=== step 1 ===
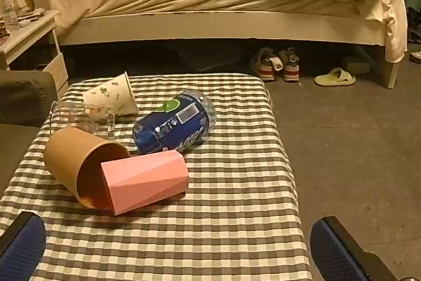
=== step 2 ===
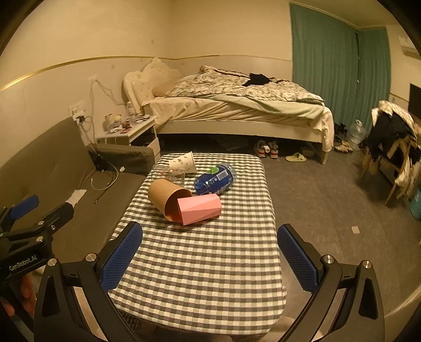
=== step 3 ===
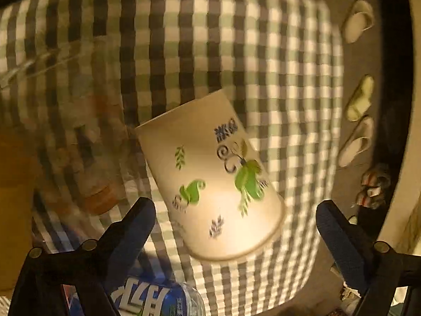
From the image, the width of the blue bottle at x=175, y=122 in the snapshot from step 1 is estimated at 6.6 cm.
